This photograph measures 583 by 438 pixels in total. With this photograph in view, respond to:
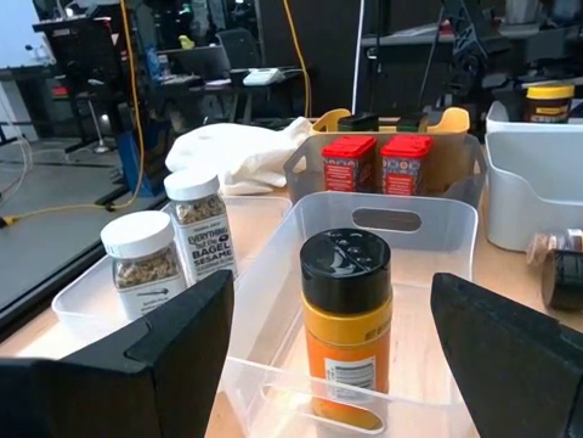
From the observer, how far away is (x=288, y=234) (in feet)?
1.081

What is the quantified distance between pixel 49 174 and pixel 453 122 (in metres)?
4.046

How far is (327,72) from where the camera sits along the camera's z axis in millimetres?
2769

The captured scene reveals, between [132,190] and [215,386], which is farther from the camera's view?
[132,190]

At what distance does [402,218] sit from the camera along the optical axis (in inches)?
13.74

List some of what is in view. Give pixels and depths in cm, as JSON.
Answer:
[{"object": "dark-capped orange jar", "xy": [345, 323], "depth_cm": 18.9}]

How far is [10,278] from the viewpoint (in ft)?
7.080

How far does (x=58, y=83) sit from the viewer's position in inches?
89.85

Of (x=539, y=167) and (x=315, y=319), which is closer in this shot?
(x=315, y=319)

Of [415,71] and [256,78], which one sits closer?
[415,71]

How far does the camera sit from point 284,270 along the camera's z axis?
34.0 cm

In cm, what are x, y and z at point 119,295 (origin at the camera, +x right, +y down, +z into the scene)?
(-11.3, 5.0, 25.7)

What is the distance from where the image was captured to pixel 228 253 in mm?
353

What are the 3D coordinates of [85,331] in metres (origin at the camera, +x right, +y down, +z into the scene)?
(-0.138, 0.075, 0.260)

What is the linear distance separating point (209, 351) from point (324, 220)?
0.898 ft

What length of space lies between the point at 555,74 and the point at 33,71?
3.906 m

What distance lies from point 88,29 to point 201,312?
8.001 ft

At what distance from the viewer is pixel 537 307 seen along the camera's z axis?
30.7 cm
